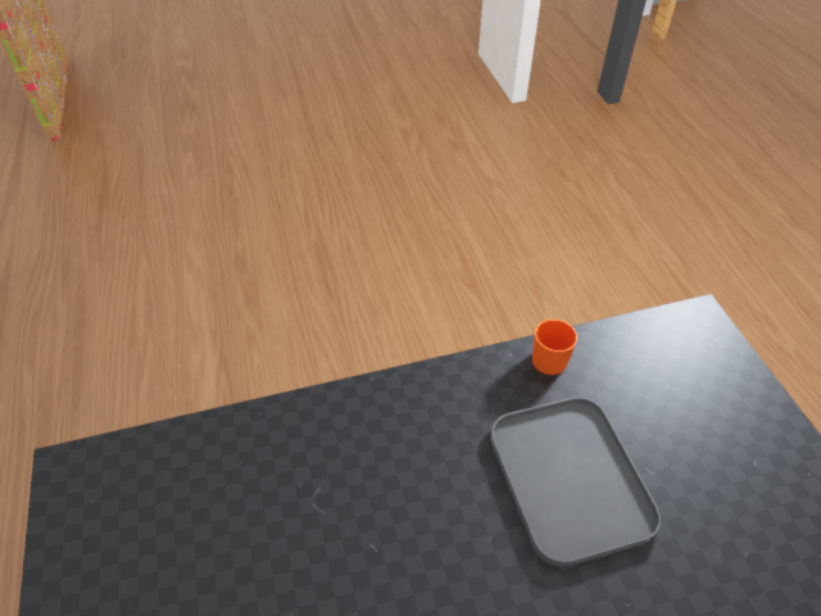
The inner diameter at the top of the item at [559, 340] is 5.9 centimeters.
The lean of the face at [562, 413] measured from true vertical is 89 deg.
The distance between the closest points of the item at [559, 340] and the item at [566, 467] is 5.3 centimeters.
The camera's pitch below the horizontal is 49 deg.
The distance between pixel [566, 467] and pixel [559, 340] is 21.0 centimeters.
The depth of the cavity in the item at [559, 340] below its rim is 6.1 centimeters.
